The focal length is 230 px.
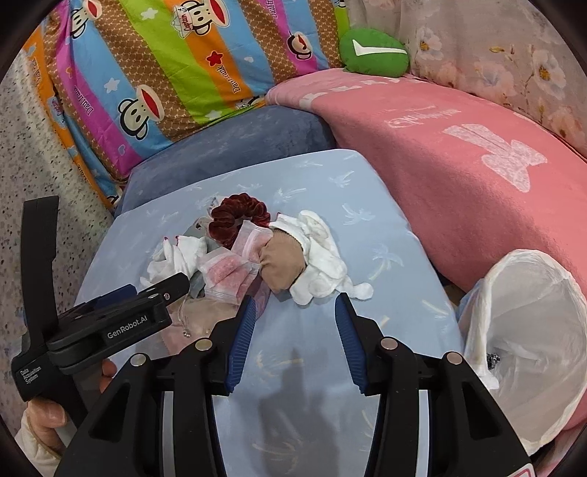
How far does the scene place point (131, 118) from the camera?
0.595 m

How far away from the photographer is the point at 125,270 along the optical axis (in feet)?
1.097

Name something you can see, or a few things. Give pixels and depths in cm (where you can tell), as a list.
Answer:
- pink-filled clear pouch (225, 272)
- white-lined bin (521, 330)
- tan sock (286, 264): 22.7 cm
- pink blanket (440, 165): 31.5 cm

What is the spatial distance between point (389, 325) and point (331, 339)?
58 millimetres

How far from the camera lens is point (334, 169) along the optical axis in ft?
1.262

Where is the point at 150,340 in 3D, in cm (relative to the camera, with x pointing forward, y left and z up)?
(23.3, 18.7, -12.1)

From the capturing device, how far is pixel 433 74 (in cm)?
67.3

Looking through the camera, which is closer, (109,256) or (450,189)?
(450,189)

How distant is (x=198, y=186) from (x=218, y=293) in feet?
1.078

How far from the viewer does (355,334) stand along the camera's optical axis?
88mm

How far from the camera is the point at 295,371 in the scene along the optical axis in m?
0.187

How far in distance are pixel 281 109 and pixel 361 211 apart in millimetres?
676

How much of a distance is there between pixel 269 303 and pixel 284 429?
13.4 cm

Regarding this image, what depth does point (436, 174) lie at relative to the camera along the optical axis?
1.094ft

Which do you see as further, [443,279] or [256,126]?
[256,126]

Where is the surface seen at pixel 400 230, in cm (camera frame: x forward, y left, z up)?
(26.8, -13.4, 2.0)

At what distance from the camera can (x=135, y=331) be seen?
0.101 meters

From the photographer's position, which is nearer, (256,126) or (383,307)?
(383,307)
